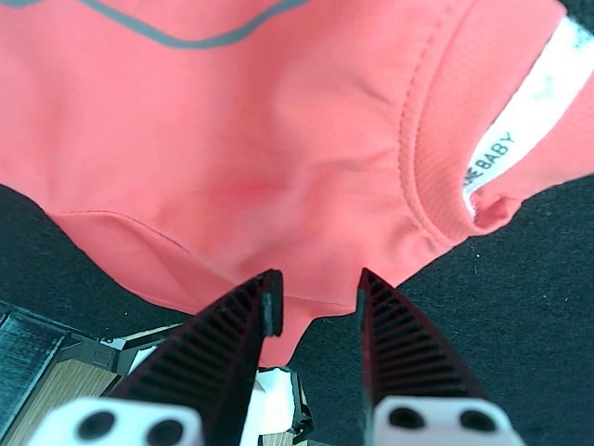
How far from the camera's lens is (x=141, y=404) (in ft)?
0.257

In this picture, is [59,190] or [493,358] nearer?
[59,190]

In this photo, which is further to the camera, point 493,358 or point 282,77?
point 493,358

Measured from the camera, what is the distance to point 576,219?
160 mm

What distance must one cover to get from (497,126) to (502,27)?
0.023m

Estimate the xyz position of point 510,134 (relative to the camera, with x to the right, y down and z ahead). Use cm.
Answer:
(5.4, -2.1, 10.6)

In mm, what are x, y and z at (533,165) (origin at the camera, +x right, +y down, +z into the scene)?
(64, -14, 112)

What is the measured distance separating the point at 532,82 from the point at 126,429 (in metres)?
0.110

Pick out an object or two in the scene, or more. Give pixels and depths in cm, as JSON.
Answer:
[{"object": "collar", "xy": [436, 139], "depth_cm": 10.9}]

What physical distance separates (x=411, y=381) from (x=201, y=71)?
10.2 centimetres

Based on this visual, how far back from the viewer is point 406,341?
9.8 cm

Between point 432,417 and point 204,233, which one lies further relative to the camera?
point 204,233

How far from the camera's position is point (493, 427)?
0.074 meters

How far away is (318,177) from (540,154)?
60 millimetres

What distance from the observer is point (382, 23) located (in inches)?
3.69

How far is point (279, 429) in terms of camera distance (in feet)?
0.934

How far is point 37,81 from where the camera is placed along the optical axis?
140mm

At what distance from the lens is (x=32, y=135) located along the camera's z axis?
0.494 feet
